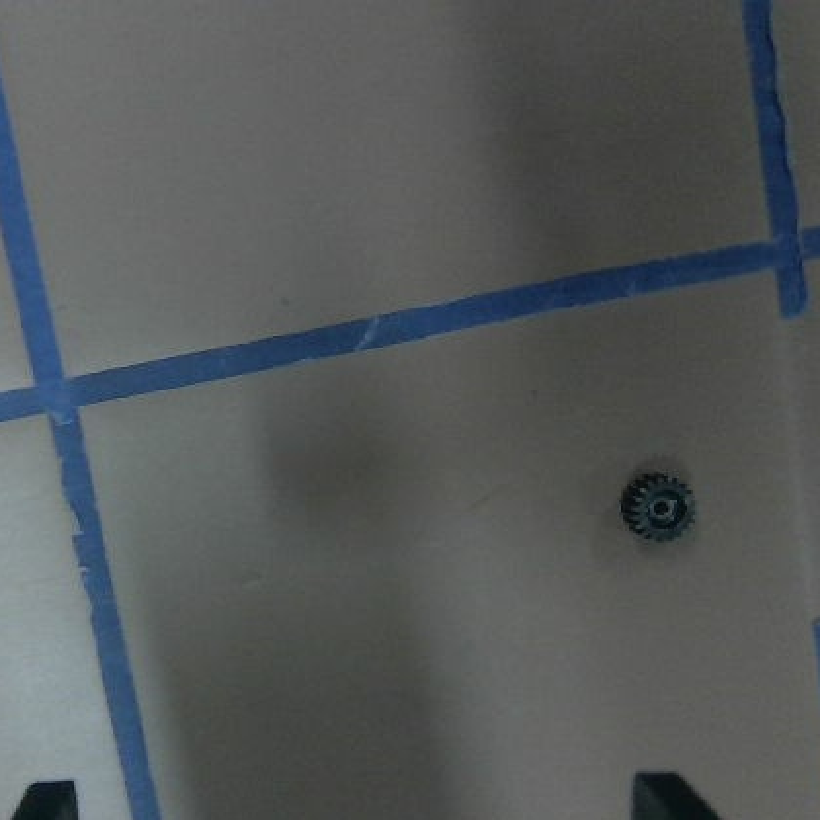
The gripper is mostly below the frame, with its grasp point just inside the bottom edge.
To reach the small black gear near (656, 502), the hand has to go right.
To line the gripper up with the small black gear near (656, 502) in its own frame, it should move 11 cm to the right and 3 cm up.
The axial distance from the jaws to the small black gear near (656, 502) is 15 cm.
